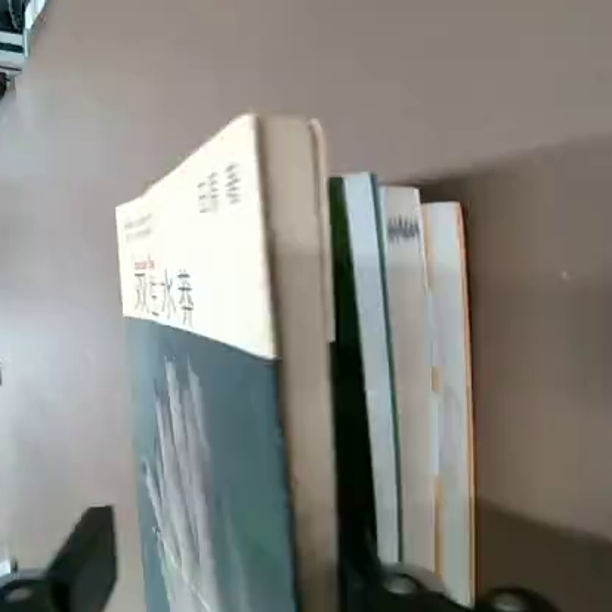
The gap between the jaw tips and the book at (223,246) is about 7.5 centimeters.
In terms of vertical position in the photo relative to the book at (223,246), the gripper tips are further down.
